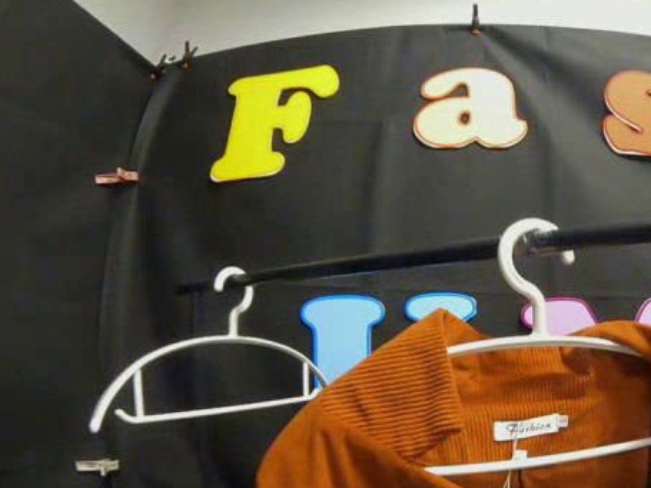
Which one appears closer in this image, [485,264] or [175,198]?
[485,264]

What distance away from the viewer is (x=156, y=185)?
108.3cm

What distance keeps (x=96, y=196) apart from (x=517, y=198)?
0.95 metres

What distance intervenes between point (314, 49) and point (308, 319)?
766 mm

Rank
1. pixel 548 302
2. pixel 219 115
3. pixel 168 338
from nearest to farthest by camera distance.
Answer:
1. pixel 548 302
2. pixel 168 338
3. pixel 219 115

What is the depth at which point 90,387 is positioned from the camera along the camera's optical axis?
895 mm

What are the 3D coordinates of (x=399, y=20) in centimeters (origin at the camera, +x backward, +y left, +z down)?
(-144.9, -19.5, -90.8)

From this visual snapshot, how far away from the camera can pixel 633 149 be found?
0.78 metres

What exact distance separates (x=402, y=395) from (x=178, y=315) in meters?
0.81

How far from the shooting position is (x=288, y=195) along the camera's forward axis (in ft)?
3.19

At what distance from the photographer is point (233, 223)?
3.252 ft

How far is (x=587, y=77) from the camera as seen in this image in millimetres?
864

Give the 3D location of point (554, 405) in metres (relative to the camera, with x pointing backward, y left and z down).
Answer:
(-0.280, -0.161, 0.133)

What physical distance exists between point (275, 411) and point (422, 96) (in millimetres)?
813

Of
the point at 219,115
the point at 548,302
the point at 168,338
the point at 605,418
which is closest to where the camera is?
the point at 605,418

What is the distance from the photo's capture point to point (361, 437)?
0.25 m

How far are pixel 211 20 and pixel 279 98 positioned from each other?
1.17 metres

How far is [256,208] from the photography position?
0.99 m

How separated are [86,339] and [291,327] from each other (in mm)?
490

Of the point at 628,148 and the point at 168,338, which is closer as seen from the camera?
the point at 628,148

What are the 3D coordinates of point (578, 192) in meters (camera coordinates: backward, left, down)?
(-0.790, -0.484, -0.127)

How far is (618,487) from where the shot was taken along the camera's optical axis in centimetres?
25.8
